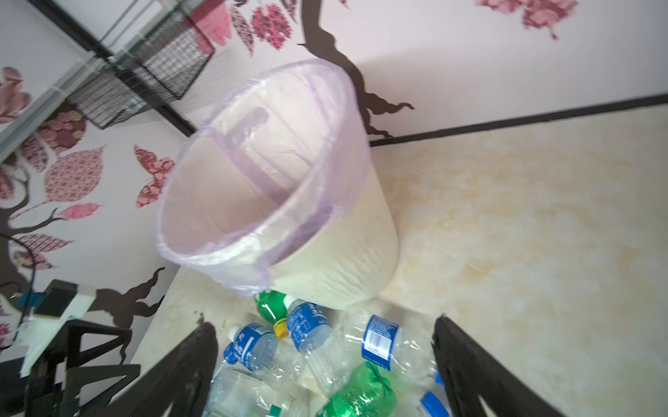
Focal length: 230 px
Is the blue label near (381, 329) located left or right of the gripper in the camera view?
right

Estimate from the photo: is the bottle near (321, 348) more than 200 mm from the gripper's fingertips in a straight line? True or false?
true

